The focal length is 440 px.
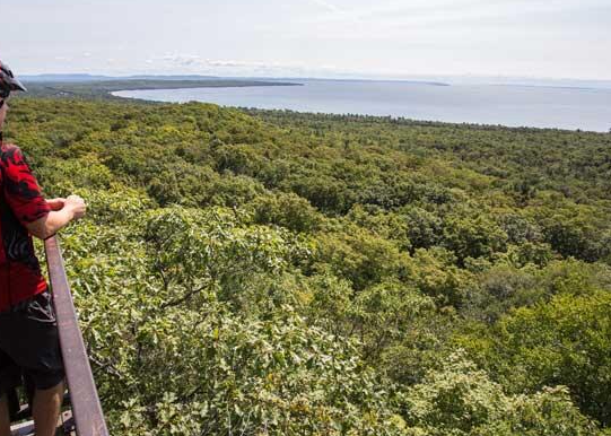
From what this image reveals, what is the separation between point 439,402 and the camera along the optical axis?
42.2 feet

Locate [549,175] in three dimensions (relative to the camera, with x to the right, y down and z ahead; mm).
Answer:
(43220, -7569, 82514)

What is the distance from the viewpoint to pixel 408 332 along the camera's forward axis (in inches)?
868

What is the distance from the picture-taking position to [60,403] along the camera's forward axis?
2140mm

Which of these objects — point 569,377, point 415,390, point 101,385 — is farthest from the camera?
point 569,377

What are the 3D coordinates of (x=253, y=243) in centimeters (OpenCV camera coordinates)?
(-73, 35, 610)

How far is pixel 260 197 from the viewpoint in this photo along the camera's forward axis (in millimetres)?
45344

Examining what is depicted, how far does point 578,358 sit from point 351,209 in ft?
117

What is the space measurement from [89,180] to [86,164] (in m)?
9.53

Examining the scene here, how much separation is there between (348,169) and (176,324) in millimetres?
60640

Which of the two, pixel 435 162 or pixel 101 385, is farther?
pixel 435 162

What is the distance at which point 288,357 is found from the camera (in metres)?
4.50

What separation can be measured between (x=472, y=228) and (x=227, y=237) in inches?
1768

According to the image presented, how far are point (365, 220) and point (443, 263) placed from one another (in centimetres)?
1094

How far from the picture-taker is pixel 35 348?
77.7 inches

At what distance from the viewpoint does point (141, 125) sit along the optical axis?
7218cm

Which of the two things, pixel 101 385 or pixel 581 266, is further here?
pixel 581 266

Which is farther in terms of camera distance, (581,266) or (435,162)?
(435,162)

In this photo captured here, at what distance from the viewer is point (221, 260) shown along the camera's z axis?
611cm

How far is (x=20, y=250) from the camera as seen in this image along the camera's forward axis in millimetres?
1844

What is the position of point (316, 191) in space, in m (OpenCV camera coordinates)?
(1.33, -3.36, 56.18)

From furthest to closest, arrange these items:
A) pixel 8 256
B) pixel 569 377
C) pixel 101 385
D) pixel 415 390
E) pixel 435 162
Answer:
pixel 435 162 > pixel 569 377 > pixel 415 390 > pixel 101 385 > pixel 8 256

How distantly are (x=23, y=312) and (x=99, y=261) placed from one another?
273 centimetres
